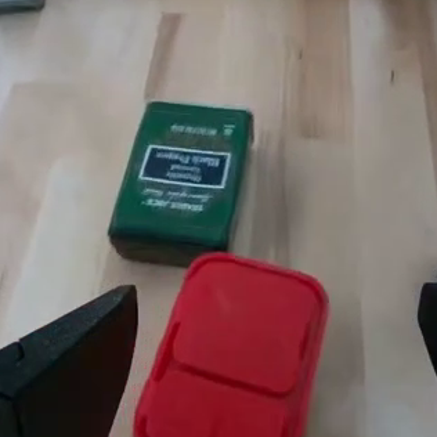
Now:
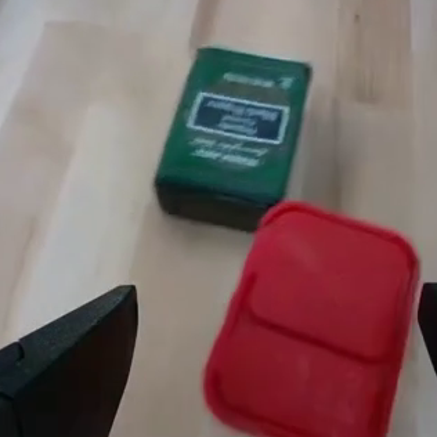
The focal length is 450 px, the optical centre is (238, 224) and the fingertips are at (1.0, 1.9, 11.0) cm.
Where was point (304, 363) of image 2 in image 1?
[221, 402]
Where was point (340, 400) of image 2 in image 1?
[252, 434]
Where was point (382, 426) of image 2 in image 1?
out of view
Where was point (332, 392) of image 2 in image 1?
[245, 427]
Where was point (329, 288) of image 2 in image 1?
[244, 331]
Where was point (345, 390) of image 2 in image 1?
[256, 424]
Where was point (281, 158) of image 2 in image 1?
[225, 201]
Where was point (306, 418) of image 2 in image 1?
out of view
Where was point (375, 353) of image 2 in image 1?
[283, 388]
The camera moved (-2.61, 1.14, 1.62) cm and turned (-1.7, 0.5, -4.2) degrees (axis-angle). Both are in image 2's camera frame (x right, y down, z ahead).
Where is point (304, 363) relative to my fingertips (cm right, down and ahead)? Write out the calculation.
Same point in image 1: (221, 402)
Lens distortion: small
With the camera's turn undone = (221, 402) rotated by (1.7, -0.5, 4.2) degrees = (205, 385)
Shift in x = 205 - 304 = -99 px
Pixels from centre = 205 - 238 = -33 px
Depth = (focal length * move right - pixels from centre * move ahead) / shift = (450 * (-2.61) - (-33) * 1.62) / (-99) = (-1174.5 - (-53.46)) / (-99) = -1121.04 / (-99) = 11.3 cm
Right of the camera = (x - centre x) * depth / focal length = (304 - 238) * 11.3 / 450 = 1.7 cm
Down from the camera = (y - centre y) * depth / focal length = (363 - 224) * 11.3 / 450 = 3.5 cm
From the fingertips = (right, down, depth) - fingertips = (1.7, 3.5, 11.3) - (1.0, 1.9, 11.0) = (0.7, 1.6, 0.3) cm
Is that point where the fingertips would close? maybe
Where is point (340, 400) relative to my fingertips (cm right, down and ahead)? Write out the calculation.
Same point in image 1: (252, 434)
Lens distortion: small
With the camera's turn undone = (252, 434) rotated by (1.7, -0.5, 4.2) degrees = (233, 418)
Shift in x = 233 - 340 = -107 px
Pixels from centre = 233 - 238 = -5 px
Depth = (focal length * move right - pixels from centre * move ahead) / shift = (450 * (-2.61) - (-5) * 1.62) / (-107) = (-1174.5 - (-8.1)) / (-107) = -1166.4 / (-107) = 10.9 cm
Right of the camera = (x - centre x) * depth / focal length = (340 - 238) * 10.9 / 450 = 2.5 cm
Down from the camera = (y - centre y) * depth / focal length = (400 - 224) * 10.9 / 450 = 4.3 cm
From the fingertips = (right, down, depth) - fingertips = (2.5, 4.3, 10.9) - (1.0, 1.9, 11.0) = (1.5, 2.4, -0.1) cm
Is that point where the fingertips would close? no
